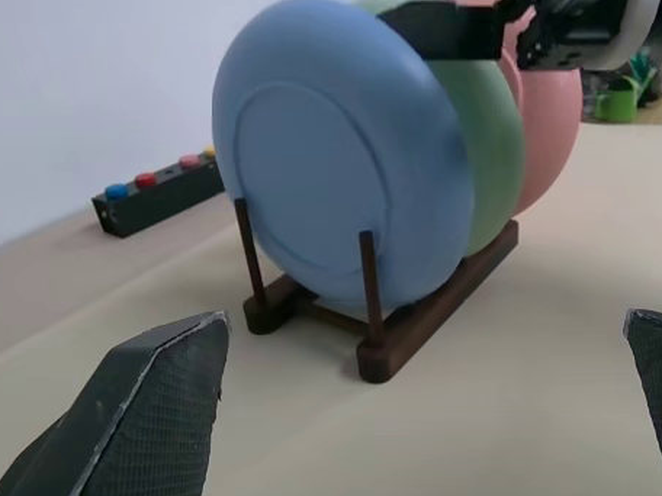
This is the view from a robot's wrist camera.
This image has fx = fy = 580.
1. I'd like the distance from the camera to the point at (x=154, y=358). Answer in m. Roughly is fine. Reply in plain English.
The estimated depth of the point at (x=154, y=358) from the camera is 0.07 m.
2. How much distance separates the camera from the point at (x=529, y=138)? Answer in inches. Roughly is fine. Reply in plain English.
From the lens, the point at (x=529, y=138) is about 16 in away.
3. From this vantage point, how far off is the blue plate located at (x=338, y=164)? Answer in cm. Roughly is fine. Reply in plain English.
Measured from the camera, the blue plate located at (x=338, y=164) is 31 cm away.
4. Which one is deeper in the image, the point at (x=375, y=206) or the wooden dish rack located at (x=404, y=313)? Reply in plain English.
In terms of distance to the camera, between the wooden dish rack located at (x=404, y=313) and the point at (x=375, y=206) the larger belongs to the wooden dish rack located at (x=404, y=313).
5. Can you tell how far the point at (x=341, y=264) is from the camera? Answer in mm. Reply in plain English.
From the lens, the point at (x=341, y=264) is about 343 mm away.
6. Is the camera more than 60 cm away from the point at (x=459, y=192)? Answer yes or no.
No
